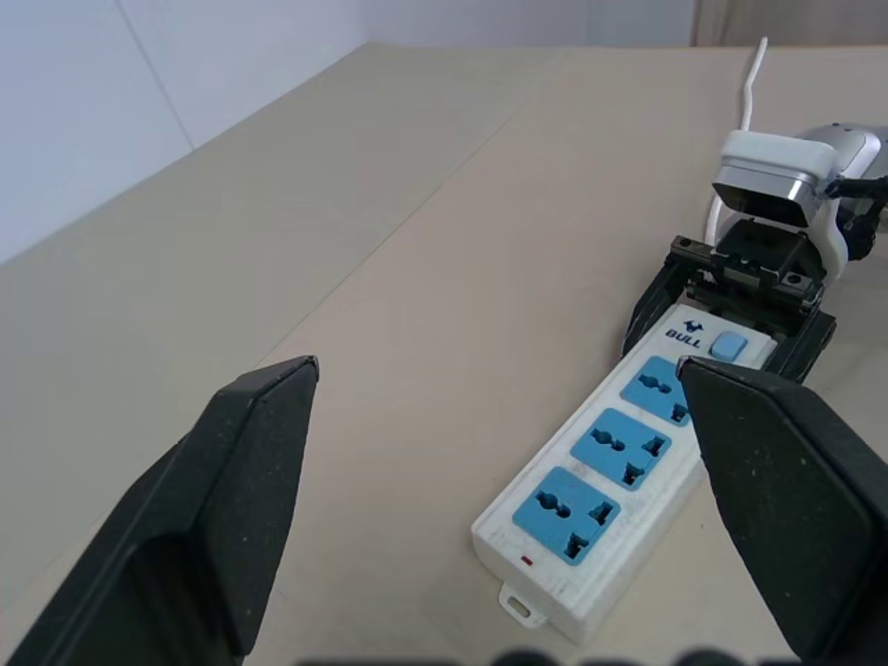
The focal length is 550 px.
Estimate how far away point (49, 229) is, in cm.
56.1
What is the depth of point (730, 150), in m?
0.255
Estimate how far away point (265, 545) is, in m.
0.076
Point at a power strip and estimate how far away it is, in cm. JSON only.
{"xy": [565, 537], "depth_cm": 22.2}
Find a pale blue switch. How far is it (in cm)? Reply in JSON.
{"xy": [729, 343], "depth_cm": 27.2}
